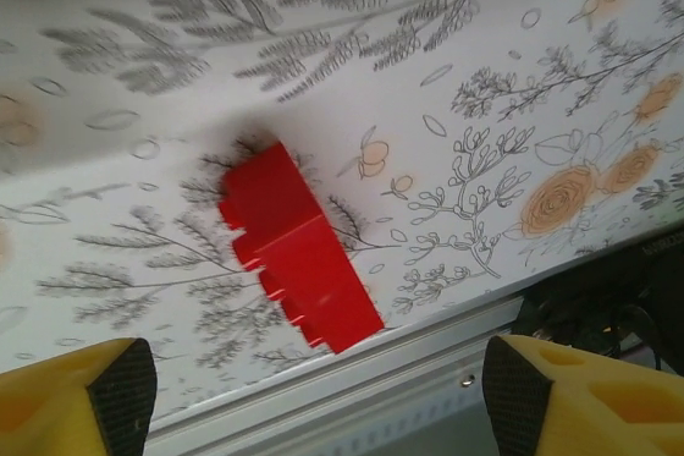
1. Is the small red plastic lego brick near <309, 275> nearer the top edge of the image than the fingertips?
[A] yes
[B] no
[A] yes
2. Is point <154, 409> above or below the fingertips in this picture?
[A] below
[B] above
[A] below
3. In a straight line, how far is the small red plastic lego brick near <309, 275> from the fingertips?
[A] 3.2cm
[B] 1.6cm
[A] 3.2cm
